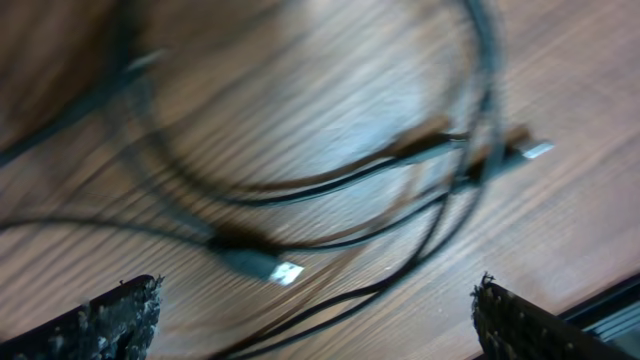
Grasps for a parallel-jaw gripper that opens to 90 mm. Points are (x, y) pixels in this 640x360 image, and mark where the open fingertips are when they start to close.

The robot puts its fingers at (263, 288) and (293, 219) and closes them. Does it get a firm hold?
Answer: Yes

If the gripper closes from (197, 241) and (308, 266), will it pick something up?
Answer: Yes

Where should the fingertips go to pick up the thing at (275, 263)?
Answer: [[178, 249], [327, 256]]

